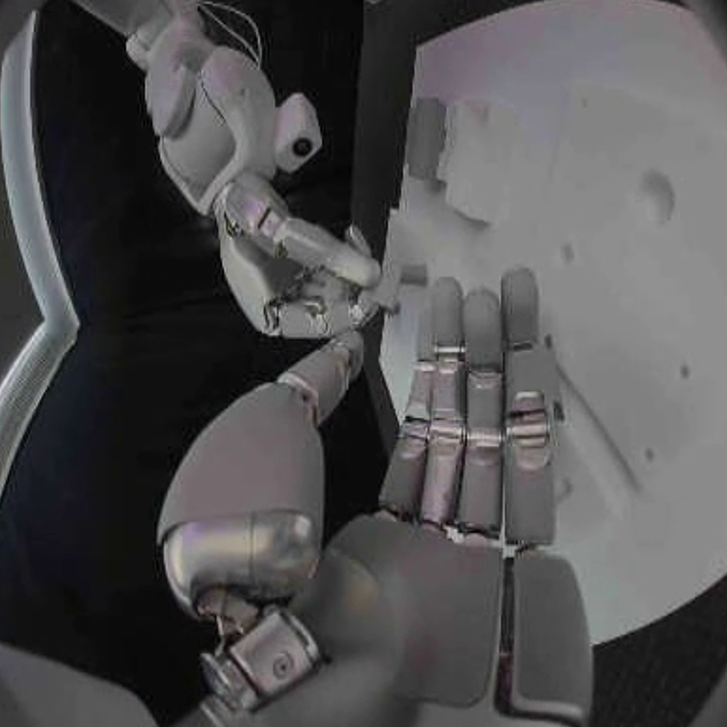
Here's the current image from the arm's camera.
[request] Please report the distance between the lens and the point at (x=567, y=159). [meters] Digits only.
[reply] 0.083
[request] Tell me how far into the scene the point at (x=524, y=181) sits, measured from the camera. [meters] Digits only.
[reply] 0.114
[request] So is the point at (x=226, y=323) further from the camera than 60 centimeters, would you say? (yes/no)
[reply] Yes.
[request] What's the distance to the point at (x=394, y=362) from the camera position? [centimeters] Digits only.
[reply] 36.2
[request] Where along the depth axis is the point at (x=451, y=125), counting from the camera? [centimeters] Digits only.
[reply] 15.7
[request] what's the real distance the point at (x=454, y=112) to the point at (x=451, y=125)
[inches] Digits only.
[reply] 0.4
